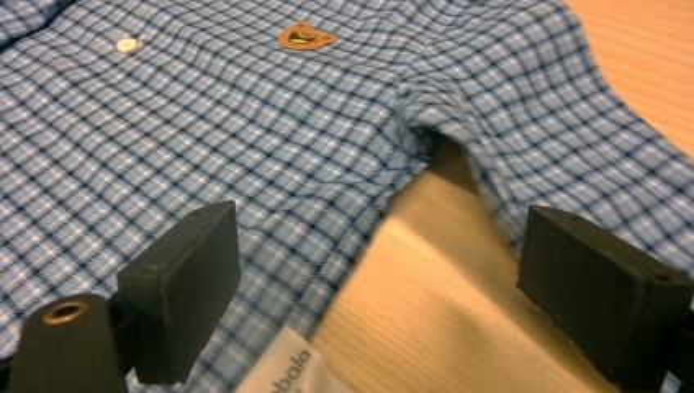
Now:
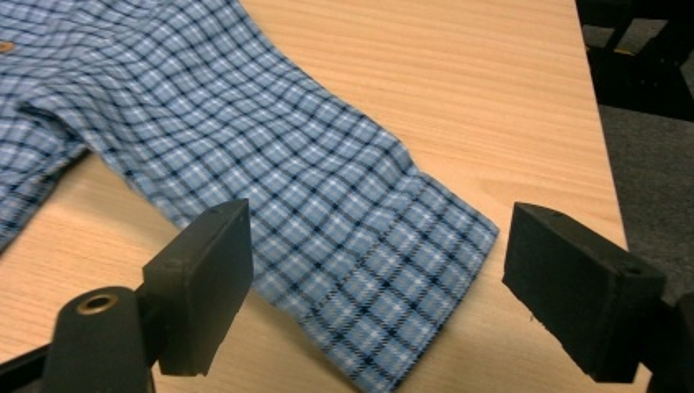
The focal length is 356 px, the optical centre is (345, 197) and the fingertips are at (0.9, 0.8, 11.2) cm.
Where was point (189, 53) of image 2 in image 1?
[523, 80]
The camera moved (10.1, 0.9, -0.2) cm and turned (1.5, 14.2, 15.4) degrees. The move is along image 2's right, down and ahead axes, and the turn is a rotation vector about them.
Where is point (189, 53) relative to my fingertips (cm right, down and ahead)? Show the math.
In image 1: (523, 80)
Lens distortion: small
Without the rotation = (523, 80) rotated by (-1.5, -14.2, -15.4) degrees = (391, 70)
Parallax in x = 391 - 189 = 202 px
Pixels from centre = 391 - 345 = 46 px
Depth = (focal length · move right - pixels from centre · move ahead) / parallax = (356 · 10.1 - 46 · (-0.2)) / 202 = (3595.6 - (-9.2)) / 202 = 3604.8 / 202 = 17.8 cm
Right of the camera = (x - centre x) · depth / focal length = (189 - 345) · 17.8 / 356 = -7.8 cm
Down from the camera = (y - centre y) · depth / focal length = (53 - 197) · 17.8 / 356 = -7.2 cm
From the fingertips = (right, down, depth) - fingertips = (-7.8, -7.2, 17.8) - (0.9, 0.8, 11.2) = (-8.7, -8.0, 6.6) cm
Is that point where the fingertips would close? no
